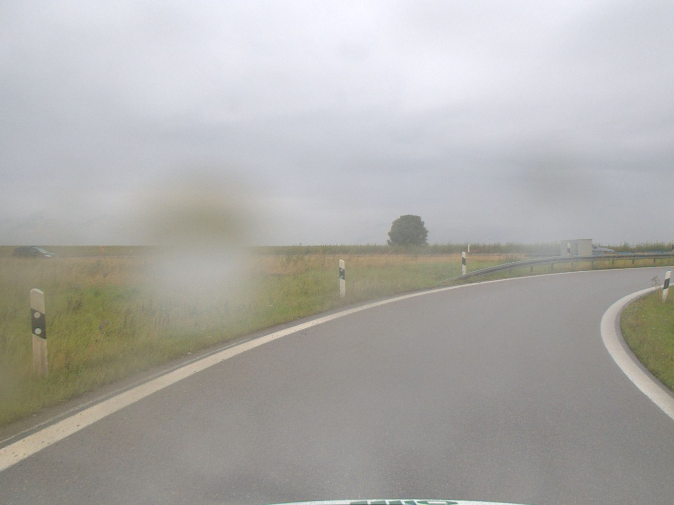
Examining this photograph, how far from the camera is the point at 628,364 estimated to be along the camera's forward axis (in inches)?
360

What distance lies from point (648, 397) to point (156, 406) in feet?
16.7

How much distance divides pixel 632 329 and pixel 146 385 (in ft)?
30.4

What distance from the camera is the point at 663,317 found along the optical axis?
13.8 metres

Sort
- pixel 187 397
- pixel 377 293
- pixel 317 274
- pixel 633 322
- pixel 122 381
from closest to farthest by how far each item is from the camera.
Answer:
pixel 187 397 < pixel 122 381 < pixel 633 322 < pixel 377 293 < pixel 317 274

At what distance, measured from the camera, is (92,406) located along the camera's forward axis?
629 centimetres

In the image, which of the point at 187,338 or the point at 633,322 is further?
the point at 633,322

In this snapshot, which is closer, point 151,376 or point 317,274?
point 151,376

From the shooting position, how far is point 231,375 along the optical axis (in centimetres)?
773

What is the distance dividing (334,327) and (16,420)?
6.84 meters

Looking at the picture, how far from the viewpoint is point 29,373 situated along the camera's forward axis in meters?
6.99

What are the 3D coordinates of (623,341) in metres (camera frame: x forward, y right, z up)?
(11.23, 4.82, -1.43)

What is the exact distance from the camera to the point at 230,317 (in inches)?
532

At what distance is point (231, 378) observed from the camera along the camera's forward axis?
760 centimetres

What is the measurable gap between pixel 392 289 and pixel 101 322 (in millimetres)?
9342

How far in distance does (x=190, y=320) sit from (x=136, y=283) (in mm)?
8194

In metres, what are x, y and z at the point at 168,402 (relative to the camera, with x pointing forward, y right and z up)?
(6.37, -1.55, -1.33)

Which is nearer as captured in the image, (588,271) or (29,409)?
(29,409)

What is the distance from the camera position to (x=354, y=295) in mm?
16981

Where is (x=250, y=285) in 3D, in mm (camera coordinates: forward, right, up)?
(19847, -2518, -927)

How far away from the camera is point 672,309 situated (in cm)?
1543

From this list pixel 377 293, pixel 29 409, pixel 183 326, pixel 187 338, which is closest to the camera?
pixel 29 409

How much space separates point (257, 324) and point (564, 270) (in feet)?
72.5
